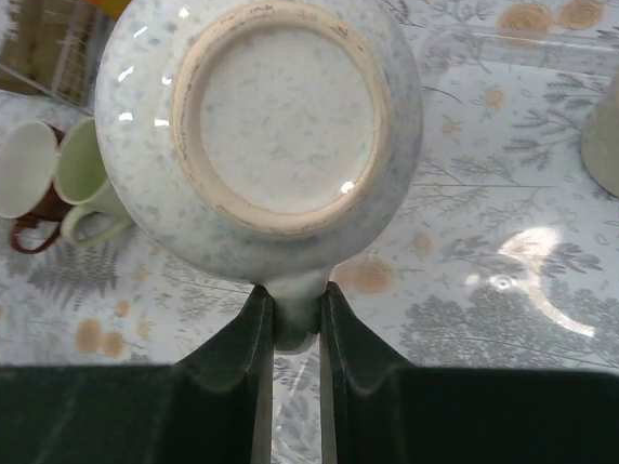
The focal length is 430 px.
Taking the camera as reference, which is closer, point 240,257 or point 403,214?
point 240,257

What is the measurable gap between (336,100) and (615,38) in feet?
1.09

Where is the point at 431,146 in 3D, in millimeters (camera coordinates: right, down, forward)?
(102, -72, 357)

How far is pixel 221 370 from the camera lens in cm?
7.4

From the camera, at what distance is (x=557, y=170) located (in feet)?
1.03

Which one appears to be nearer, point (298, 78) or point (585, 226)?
point (298, 78)

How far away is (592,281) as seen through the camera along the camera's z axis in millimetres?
292

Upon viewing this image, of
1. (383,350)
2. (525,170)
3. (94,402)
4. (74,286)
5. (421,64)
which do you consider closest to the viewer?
(94,402)

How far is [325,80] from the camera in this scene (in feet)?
0.32

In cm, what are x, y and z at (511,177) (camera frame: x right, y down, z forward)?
(15.5, -4.2, 32.7)

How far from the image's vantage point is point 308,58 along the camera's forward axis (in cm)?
9.4

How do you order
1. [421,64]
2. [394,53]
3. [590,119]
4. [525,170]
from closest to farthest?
[394,53]
[590,119]
[525,170]
[421,64]

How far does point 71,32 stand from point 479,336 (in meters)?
0.59

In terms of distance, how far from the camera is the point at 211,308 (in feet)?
1.35

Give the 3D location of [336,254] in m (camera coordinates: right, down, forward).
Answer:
(0.007, 0.006, 0.117)

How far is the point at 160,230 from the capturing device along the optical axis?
10.5 cm

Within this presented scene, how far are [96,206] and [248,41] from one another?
0.36 metres

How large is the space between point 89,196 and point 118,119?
373 mm

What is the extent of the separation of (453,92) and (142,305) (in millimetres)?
368

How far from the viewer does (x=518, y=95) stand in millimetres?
337

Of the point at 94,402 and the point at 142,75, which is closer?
the point at 94,402

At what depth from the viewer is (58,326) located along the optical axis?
492mm

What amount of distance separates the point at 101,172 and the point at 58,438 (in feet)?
1.54
